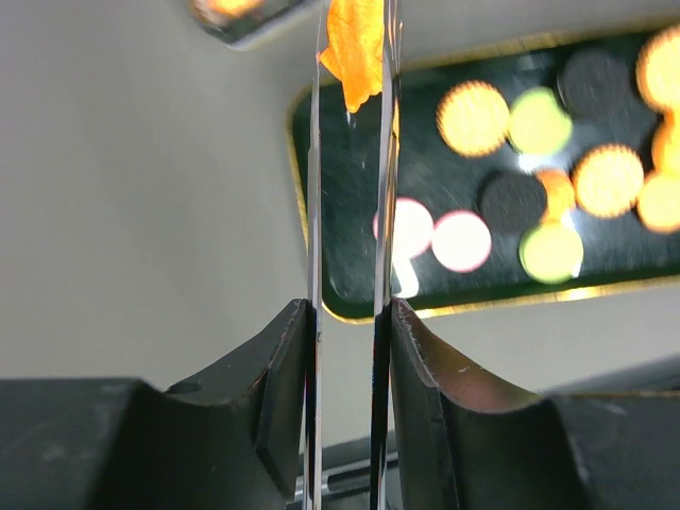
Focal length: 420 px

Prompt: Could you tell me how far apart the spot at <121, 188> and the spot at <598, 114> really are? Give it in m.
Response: 0.364 meters

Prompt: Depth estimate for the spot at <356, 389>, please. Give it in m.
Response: 0.371 meters

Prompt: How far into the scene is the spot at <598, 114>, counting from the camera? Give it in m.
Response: 0.280 meters

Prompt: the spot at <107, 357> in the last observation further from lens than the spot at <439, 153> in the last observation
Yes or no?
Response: yes

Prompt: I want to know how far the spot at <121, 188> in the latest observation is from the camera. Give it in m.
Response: 0.339 meters

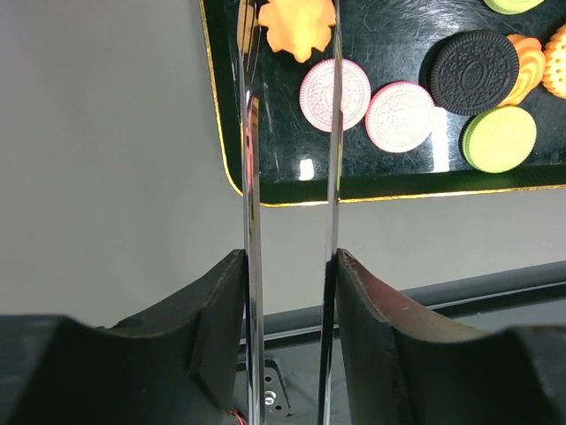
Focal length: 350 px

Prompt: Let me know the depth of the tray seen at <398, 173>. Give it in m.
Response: 0.246 meters

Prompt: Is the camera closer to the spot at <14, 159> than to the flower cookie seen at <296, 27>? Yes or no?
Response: no

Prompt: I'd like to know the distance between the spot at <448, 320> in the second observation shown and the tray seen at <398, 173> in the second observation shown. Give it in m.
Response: 0.186 meters

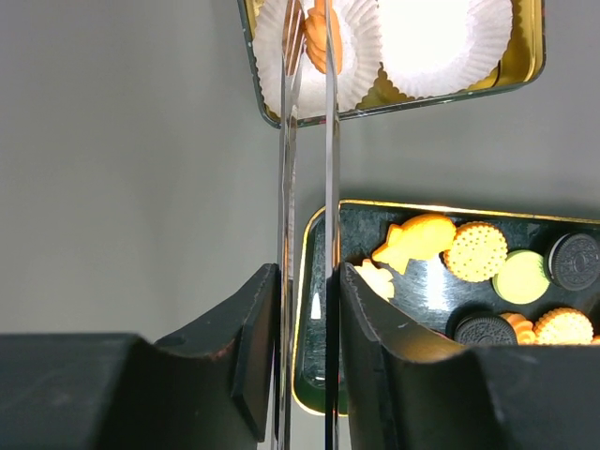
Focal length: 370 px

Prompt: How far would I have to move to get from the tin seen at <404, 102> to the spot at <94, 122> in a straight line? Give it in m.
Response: 0.217 meters

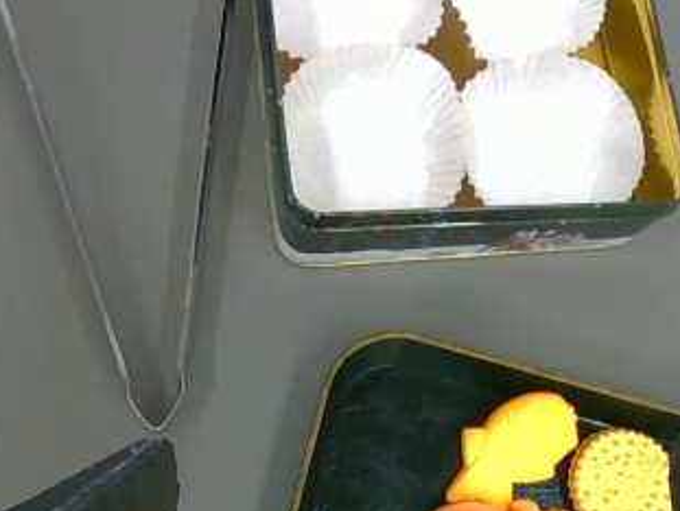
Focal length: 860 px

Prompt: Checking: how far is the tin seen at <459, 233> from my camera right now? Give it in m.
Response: 0.352 meters

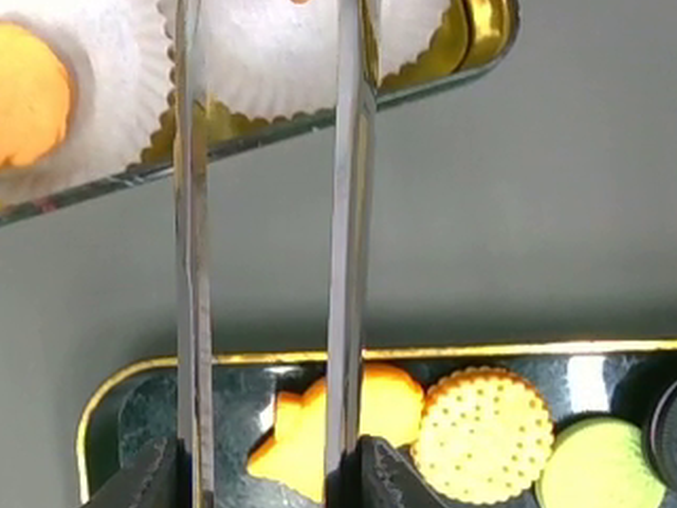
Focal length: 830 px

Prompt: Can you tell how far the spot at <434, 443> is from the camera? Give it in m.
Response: 0.278 meters

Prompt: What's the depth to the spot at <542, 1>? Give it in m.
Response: 0.277 meters

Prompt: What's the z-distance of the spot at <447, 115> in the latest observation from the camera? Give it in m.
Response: 0.279 meters

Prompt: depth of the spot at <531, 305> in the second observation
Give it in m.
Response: 0.298 meters

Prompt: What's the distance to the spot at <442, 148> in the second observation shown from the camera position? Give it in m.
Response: 0.238 meters

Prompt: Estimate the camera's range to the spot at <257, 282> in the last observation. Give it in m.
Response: 0.281 meters

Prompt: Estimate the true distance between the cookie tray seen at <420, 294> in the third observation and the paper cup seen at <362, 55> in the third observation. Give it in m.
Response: 0.187 meters

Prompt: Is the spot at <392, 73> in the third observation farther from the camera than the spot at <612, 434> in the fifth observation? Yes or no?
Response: no

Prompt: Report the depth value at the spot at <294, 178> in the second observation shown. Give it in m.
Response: 0.248 meters

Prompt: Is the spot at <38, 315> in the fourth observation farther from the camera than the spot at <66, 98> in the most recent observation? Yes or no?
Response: yes

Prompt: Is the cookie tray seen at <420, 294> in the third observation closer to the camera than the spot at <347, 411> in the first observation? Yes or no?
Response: yes

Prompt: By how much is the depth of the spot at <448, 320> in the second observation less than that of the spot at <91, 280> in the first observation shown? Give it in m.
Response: 0.289 meters

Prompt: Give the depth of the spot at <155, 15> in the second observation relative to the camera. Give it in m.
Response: 0.208 meters

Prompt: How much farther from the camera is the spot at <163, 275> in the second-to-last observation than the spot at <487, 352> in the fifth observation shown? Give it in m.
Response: 0.090 meters

